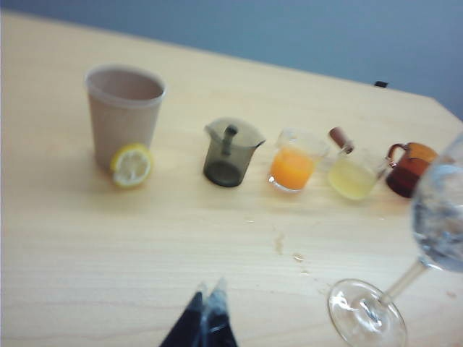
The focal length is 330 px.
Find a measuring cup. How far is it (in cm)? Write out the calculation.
Location: (404, 176)
Edge pixels: (390, 187), (419, 143)
Size in the image = √((419 − 390)² + (187 − 143)²) = 53 px
True size ≈ 7.6 cm
Distance from the camera = focal length × true size / size in the image = 330 × 7.6 / 53 = 47.3 cm
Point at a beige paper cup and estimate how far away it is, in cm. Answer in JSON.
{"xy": [126, 94], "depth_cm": 33.3}
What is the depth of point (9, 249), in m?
0.25
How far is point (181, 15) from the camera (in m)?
1.61
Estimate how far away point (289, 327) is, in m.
0.27
